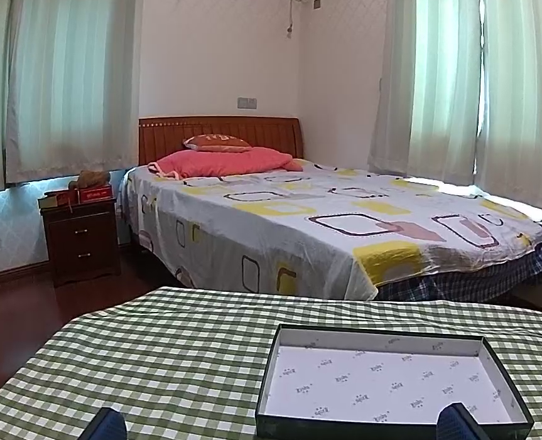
For pixel 129,128 versus the green-checked worktop seen at 177,361, closer to the camera is the green-checked worktop seen at 177,361.
For pixel 395,371 versus pixel 401,177, closer to the camera is pixel 395,371.
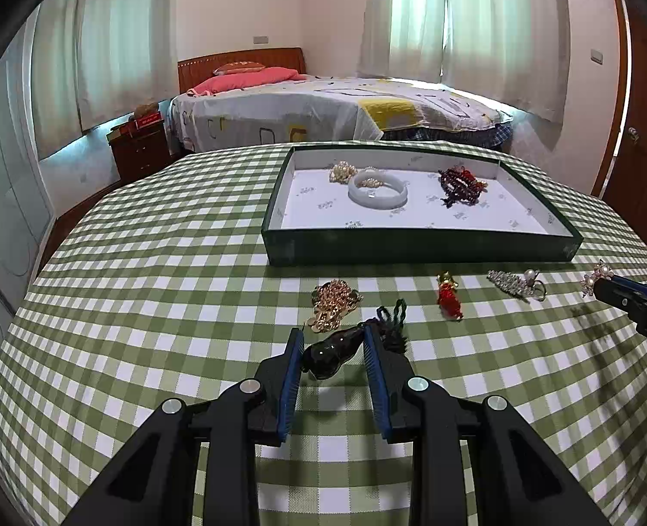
For pixel 426,277 versus the smooth dark pendant seen at 331,355, closer to the camera is the smooth dark pendant seen at 331,355.
For pixel 143,222 versus pixel 391,318, closer to the camera is pixel 391,318.
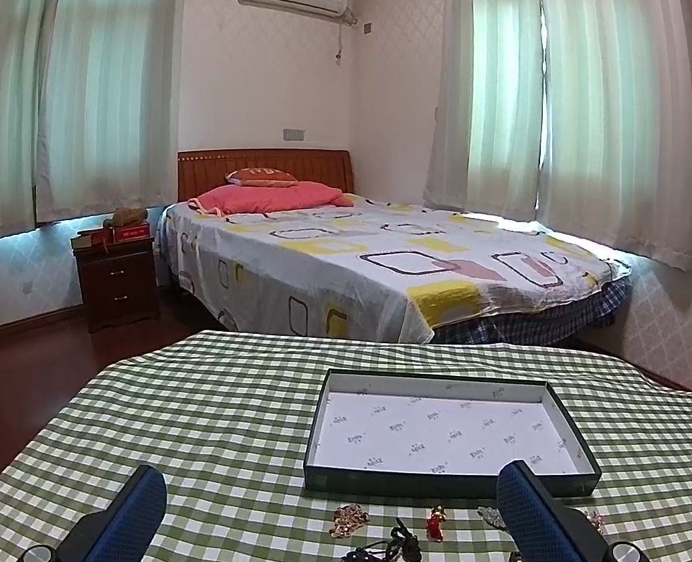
For pixel 403,63 versus pixel 608,148, closer to the camera is pixel 608,148.
For pixel 675,298 versus pixel 427,23, closer to the camera is pixel 675,298.
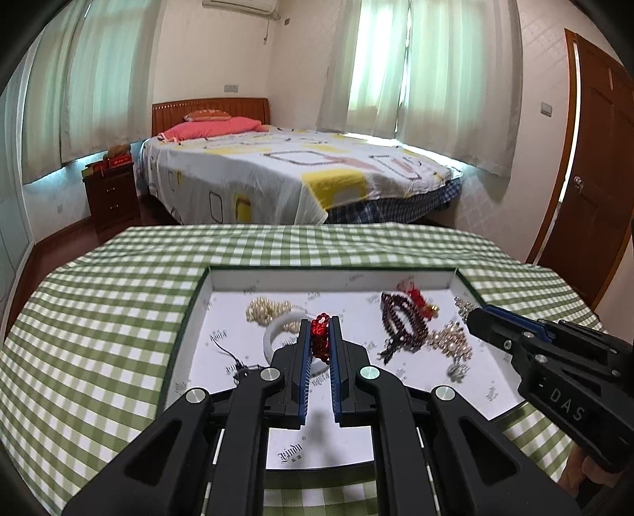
For pixel 335,452 versus pixel 186,368, closer to the camera is pixel 335,452.
For pixel 487,176 versus pixel 153,395, closer to the camera is pixel 153,395.
